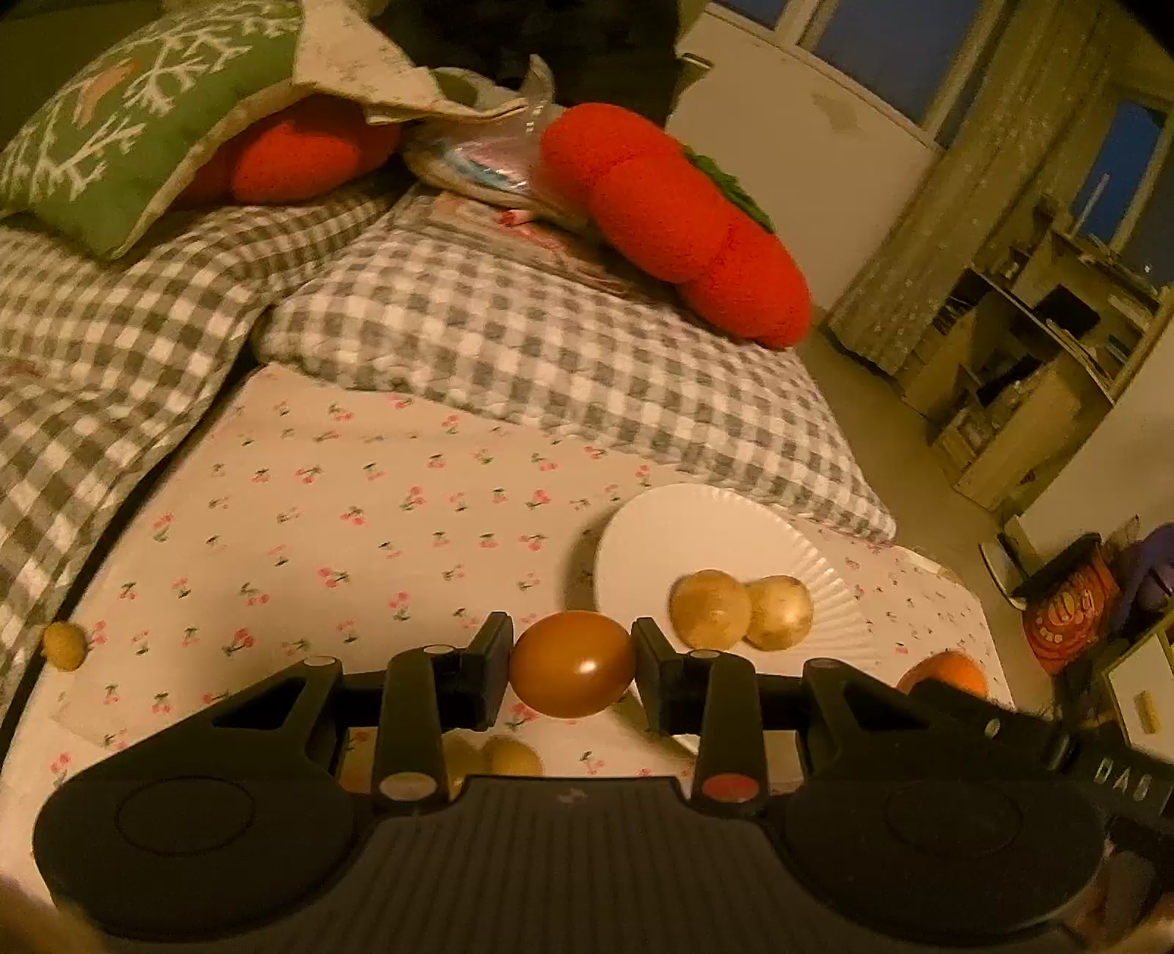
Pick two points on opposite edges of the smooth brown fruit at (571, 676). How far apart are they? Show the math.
Real size: about 2.8 cm
Edge pixels: (571, 610), (571, 718)
Apparent size = 718 - 610 = 108 px
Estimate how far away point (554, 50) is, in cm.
78.6
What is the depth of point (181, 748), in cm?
5.7
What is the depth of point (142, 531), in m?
0.250
